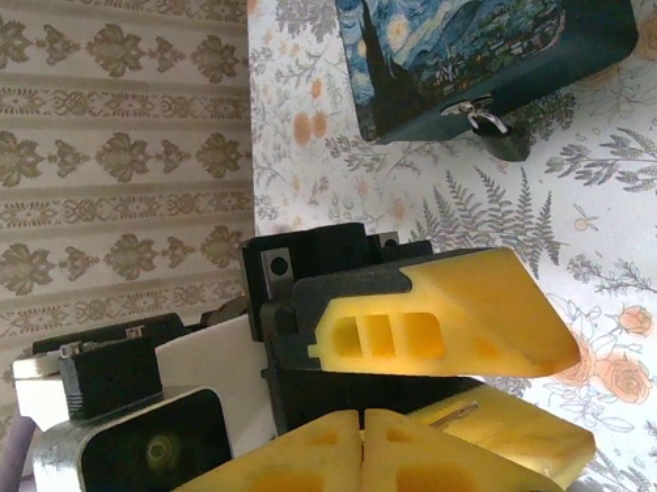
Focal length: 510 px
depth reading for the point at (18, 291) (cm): 67.9
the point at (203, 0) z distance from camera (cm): 74.0
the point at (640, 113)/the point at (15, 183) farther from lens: point at (15, 183)
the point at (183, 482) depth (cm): 13.1
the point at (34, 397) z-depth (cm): 14.5
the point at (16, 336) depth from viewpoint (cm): 68.5
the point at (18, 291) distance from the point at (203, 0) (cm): 47.3
